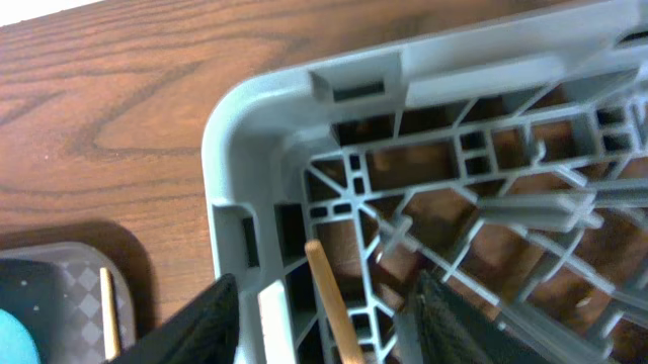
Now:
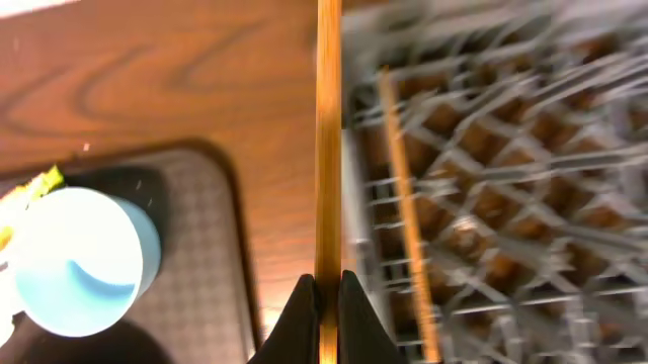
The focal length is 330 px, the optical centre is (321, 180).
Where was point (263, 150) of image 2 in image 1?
[187, 243]
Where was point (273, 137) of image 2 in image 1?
[201, 225]
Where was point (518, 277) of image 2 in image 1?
out of view
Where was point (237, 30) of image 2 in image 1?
[162, 77]
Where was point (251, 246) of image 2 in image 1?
out of view
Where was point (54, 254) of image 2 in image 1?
out of view
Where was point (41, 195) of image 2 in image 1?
out of view
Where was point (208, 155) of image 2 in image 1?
[115, 245]
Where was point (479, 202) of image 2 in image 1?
hidden
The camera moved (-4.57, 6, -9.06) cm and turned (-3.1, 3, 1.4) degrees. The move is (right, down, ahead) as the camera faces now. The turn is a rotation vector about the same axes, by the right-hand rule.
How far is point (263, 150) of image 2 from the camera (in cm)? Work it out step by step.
In image 1: (187, 243)
Lens distortion: small
Corrected for the turn = (187, 243) rotated by (3.1, -3, -1.4) degrees = (169, 229)
Shift in x = 169 - 263 = -94 px
Pixels from centre = 169 - 321 = -152 px
Depth = (focal length * move right - pixels from centre * move ahead) / shift = (330 * (-4.57) - (-152) * (-9.06)) / (-94) = (-1508.1 - 1377.12) / (-94) = -2885.22 / (-94) = 30.7 cm
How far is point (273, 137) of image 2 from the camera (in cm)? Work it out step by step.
In image 1: (201, 225)
Lens distortion: small
Corrected for the turn = (201, 225) rotated by (3.1, -3, -1.4) degrees = (183, 211)
Shift in x = 183 - 273 = -90 px
Pixels from centre = 183 - 321 = -138 px
Depth = (focal length * move right - pixels from centre * move ahead) / shift = (330 * (-4.57) - (-138) * (-9.06)) / (-90) = (-1508.1 - 1250.28) / (-90) = -2758.38 / (-90) = 30.6 cm
